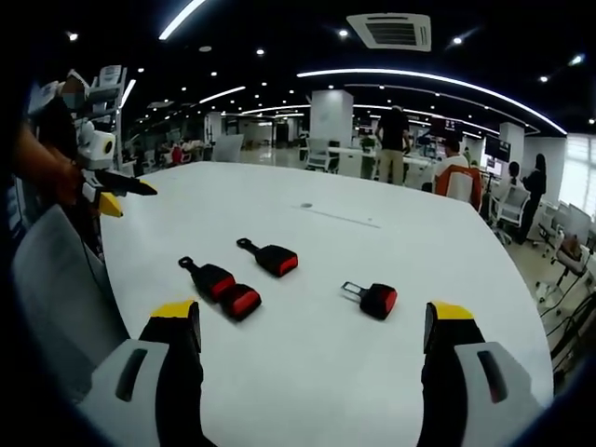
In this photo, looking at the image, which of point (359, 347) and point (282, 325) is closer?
point (359, 347)

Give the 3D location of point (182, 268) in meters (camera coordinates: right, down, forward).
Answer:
(-0.242, 0.098, 0.328)

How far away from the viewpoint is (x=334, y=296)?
11.69 inches

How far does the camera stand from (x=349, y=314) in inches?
10.33

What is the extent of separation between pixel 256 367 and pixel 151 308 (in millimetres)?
199

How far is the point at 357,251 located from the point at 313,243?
0.10 m

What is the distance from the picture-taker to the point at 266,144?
6137mm

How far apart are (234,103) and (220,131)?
1.14 m

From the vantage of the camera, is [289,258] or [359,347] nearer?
[359,347]

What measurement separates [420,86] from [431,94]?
52.1cm

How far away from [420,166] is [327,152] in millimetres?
1480

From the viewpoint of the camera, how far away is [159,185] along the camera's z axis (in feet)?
3.15

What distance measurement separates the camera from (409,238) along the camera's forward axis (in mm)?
486

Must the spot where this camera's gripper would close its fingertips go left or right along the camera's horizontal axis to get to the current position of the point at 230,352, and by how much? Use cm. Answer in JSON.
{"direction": "left", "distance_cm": 9.5}

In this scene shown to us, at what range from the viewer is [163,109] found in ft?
15.03

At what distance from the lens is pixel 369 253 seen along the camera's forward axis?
16.36 inches

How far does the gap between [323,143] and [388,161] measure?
1112 millimetres

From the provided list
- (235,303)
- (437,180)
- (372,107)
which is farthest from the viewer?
(372,107)

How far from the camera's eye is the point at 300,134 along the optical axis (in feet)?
19.08

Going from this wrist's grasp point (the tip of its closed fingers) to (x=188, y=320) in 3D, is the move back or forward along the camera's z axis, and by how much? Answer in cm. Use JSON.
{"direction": "back", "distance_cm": 5.0}

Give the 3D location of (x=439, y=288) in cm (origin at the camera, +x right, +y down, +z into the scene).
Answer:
(26.0, 13.3, 29.8)

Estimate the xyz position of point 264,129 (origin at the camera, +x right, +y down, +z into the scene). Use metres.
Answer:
(-1.331, -3.020, 6.093)

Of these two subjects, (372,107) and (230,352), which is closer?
(230,352)

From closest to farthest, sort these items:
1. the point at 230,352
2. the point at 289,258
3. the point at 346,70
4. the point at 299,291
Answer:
the point at 230,352 → the point at 299,291 → the point at 289,258 → the point at 346,70

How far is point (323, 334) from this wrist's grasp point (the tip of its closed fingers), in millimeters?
139

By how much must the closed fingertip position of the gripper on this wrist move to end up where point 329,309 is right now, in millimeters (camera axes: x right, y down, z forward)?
(33, 74, 146)

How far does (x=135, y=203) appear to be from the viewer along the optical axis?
66.7 centimetres
